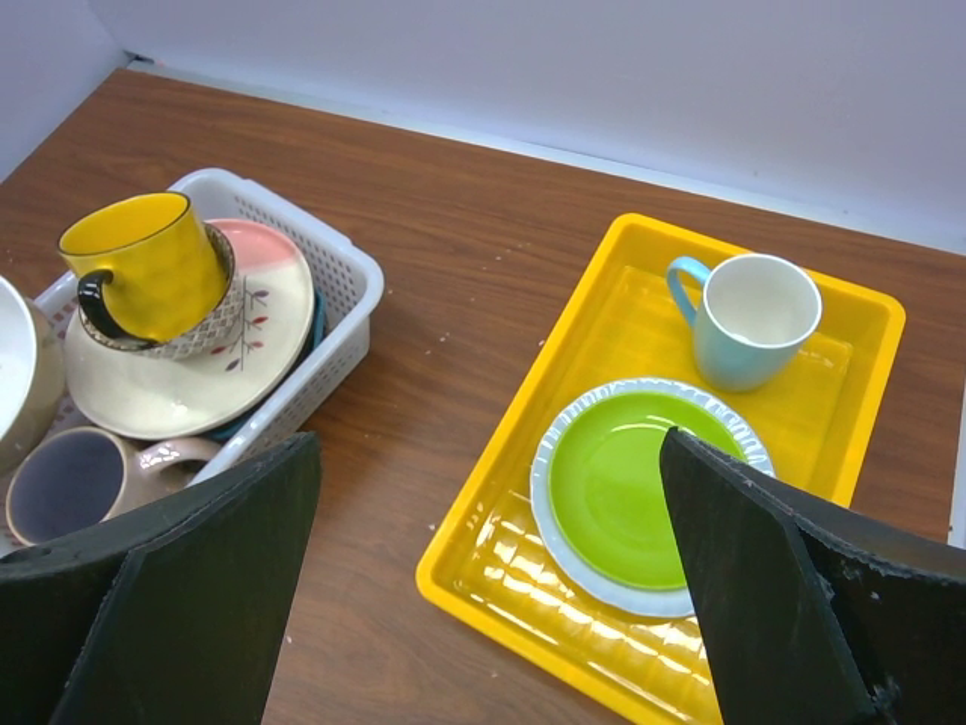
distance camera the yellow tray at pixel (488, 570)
Approximately 46.6 centimetres

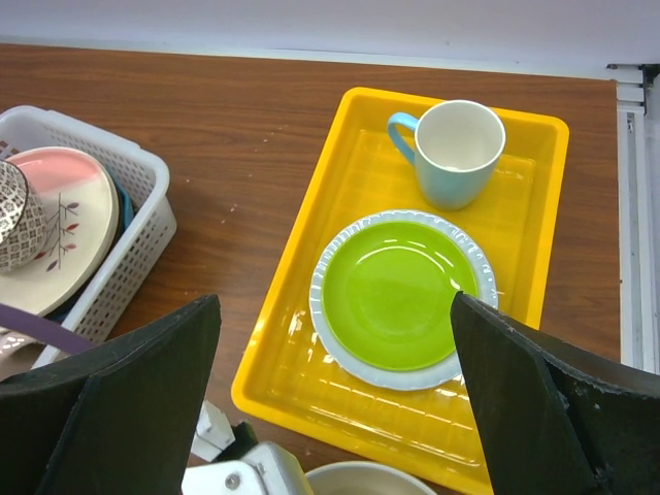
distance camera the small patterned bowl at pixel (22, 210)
Approximately 34.0 centimetres

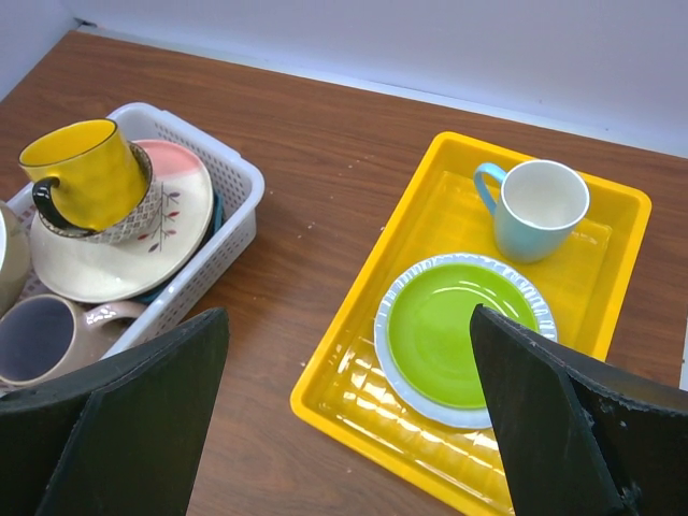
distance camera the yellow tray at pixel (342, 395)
Approximately 45.5 centimetres

